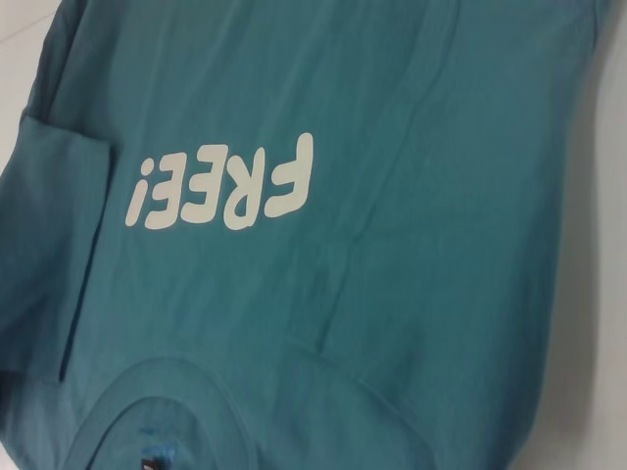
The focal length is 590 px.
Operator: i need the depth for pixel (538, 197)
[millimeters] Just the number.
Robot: 248
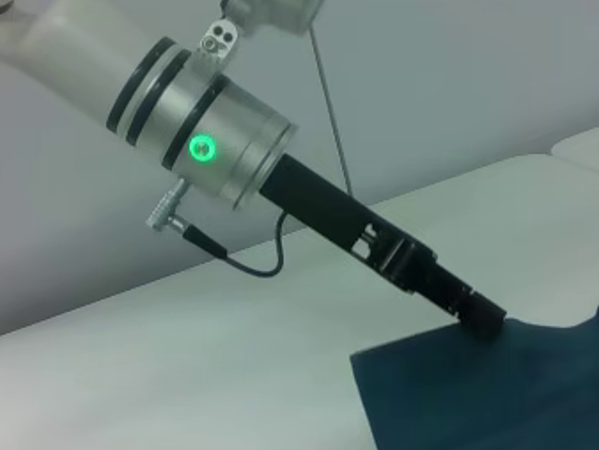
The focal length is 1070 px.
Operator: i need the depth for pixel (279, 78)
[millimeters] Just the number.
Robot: 893
